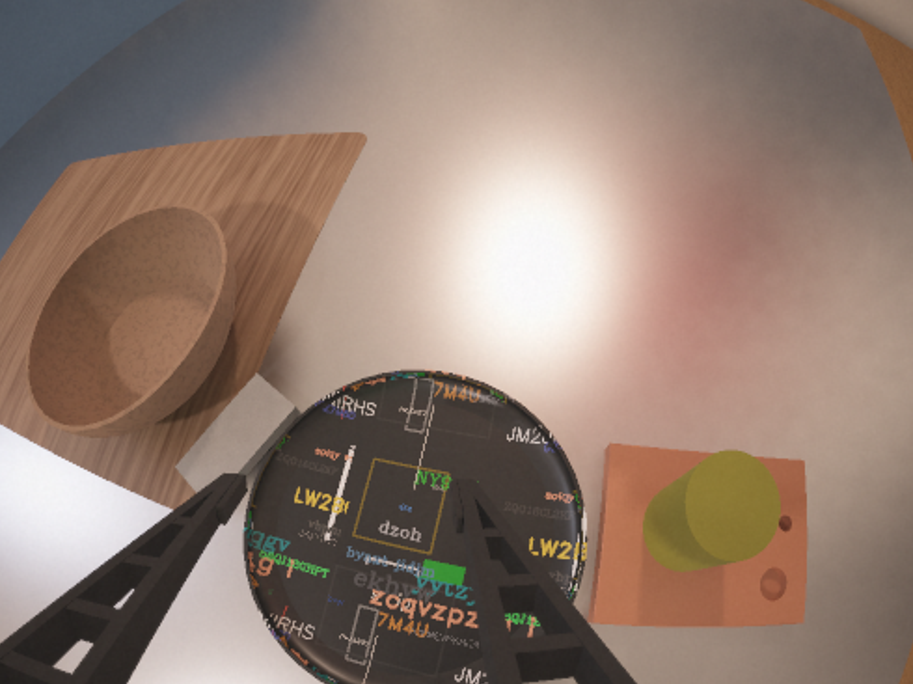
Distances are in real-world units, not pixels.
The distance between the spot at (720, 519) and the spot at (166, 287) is 0.294m.
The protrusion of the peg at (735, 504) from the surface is 0.044m.
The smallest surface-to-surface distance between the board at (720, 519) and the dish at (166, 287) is 0.171m.
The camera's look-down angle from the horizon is 60 deg.
